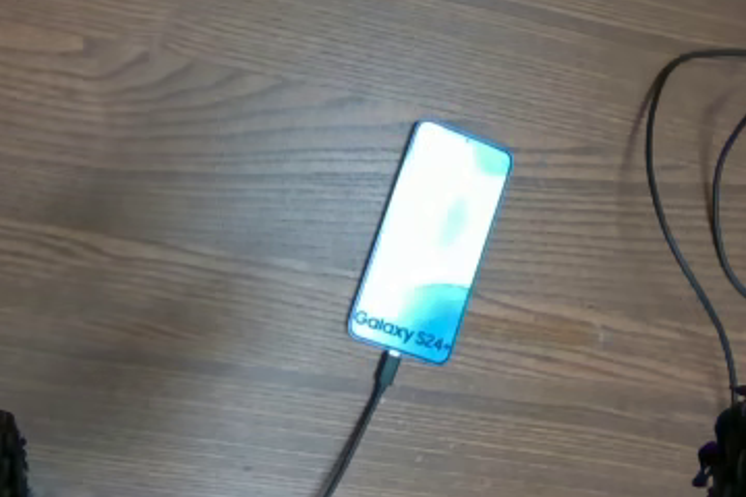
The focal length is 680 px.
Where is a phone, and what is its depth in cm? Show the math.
Pixel: (415, 290)
Edge pixels: (395, 349), (467, 135)
Size in the image = √((467 - 395)² + (349 - 135)²) = 226 px
Actual size ≈ 15.6 cm
Depth = focal length · actual size / size in the image = 680 · 15.6 / 226 = 46.9 cm
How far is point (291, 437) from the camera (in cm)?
44.8
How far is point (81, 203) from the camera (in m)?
0.428
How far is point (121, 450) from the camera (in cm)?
42.6
